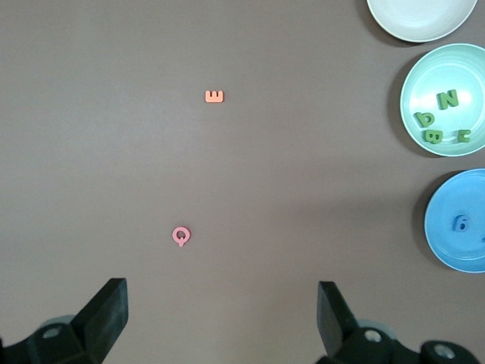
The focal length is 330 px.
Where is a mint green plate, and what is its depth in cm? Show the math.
Pixel: (455, 89)
Edge pixels: (454, 43), (454, 156)
Size in the image = 156 - 43 = 113 px
Real size ≈ 19.8 cm
Distance = focal length · real size / size in the image = 330 · 19.8 / 113 = 57.8 cm
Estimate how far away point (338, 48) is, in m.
0.591
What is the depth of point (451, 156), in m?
0.606
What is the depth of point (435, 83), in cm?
59.0
